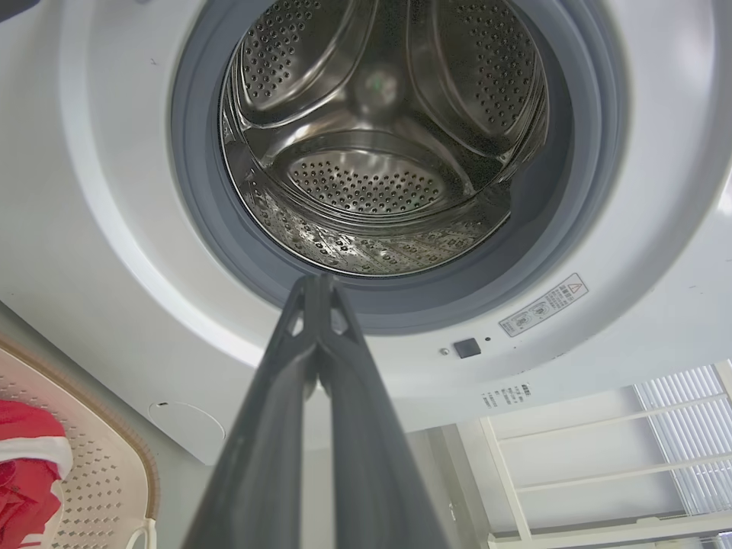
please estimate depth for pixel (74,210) 12.4 inches
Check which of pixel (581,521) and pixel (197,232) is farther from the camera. pixel (581,521)
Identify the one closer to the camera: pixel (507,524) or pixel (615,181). pixel (615,181)
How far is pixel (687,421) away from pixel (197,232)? 102.4 inches
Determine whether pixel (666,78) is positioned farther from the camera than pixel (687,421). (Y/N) N
